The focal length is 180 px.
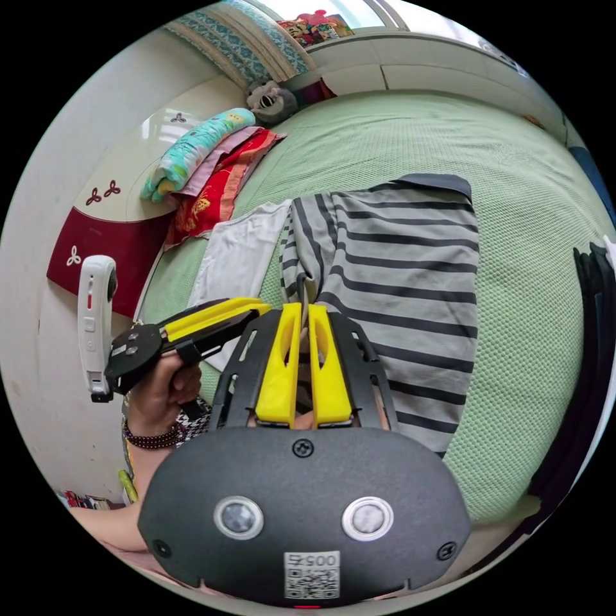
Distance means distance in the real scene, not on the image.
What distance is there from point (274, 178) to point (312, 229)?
15.28 inches

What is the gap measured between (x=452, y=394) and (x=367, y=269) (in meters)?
0.18

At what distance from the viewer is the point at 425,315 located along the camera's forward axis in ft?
0.57

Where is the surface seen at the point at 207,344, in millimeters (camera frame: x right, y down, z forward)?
(-90, 28, 143)

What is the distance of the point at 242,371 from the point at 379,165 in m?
0.46

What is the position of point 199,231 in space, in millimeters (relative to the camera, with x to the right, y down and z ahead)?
(-403, -301, 552)

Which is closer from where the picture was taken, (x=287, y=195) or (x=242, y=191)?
(x=287, y=195)

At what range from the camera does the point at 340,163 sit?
1.161ft

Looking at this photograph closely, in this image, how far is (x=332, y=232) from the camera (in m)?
0.25

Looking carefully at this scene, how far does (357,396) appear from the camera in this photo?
0.07 metres

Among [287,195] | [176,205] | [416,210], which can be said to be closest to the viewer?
[416,210]

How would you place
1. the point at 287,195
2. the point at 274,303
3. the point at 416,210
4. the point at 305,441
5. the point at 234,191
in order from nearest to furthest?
the point at 305,441 < the point at 416,210 < the point at 274,303 < the point at 287,195 < the point at 234,191

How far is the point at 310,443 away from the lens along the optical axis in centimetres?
4.7

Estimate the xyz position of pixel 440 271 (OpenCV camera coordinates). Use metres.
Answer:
(0.154, -0.049, 0.174)

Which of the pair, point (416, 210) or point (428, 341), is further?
point (416, 210)

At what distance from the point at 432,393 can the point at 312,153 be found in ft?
2.18

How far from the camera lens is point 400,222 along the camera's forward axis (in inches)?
8.20

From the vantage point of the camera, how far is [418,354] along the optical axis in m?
0.17

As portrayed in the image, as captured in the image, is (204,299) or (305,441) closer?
(305,441)

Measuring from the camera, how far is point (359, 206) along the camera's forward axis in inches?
9.24

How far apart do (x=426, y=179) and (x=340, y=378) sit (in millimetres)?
306

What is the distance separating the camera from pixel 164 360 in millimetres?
128

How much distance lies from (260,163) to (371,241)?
0.69 m
